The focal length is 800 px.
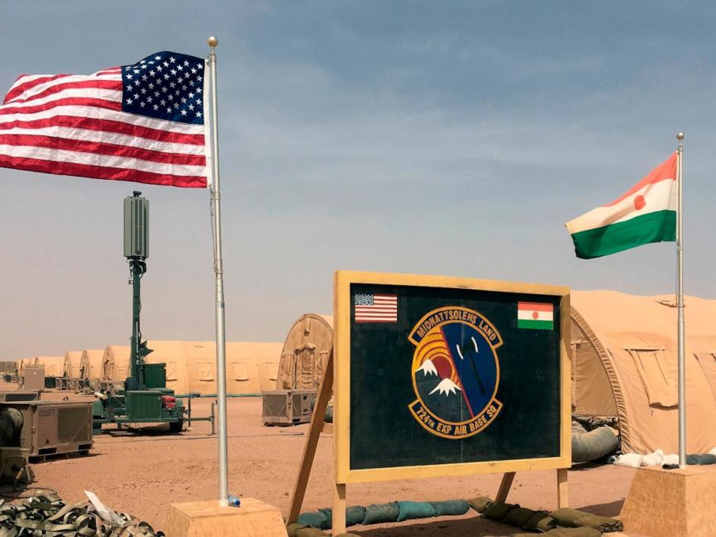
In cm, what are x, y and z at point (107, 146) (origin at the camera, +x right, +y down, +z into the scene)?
(-257, -125, 837)

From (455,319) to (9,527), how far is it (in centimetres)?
557

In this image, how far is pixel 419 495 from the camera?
14.4m

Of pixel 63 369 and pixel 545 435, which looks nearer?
pixel 545 435

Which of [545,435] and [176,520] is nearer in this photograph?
[176,520]

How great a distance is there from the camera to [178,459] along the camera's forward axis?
1986 centimetres

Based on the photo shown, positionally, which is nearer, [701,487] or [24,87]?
[24,87]

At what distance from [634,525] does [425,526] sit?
295 cm

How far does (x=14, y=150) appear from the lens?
8.24 m

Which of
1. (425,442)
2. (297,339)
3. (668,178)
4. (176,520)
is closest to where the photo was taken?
(176,520)

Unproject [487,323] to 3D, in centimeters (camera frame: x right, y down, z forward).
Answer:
(166, 71, 1021)

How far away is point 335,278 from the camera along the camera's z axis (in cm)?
914

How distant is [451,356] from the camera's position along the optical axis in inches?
388

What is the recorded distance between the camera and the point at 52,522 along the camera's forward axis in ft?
30.0

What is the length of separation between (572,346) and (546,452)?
11.3 m

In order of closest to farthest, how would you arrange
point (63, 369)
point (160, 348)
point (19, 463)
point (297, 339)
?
point (19, 463)
point (297, 339)
point (160, 348)
point (63, 369)

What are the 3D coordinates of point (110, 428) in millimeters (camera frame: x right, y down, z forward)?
(-8797, 5689, 29027)

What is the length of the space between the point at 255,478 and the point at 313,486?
164 cm

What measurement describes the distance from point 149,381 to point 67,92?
75.6ft

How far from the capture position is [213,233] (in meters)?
8.22

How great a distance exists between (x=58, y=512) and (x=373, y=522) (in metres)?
4.49

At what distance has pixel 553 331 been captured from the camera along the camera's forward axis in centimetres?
1088

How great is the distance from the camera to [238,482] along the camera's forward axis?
1646 cm
